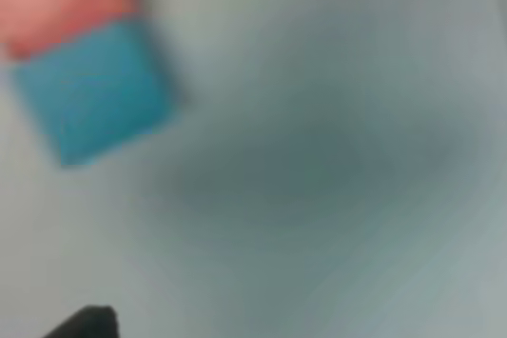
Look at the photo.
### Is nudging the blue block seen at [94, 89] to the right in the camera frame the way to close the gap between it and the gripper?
yes

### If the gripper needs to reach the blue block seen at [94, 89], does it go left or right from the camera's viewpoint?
left

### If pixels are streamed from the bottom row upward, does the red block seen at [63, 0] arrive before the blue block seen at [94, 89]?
no

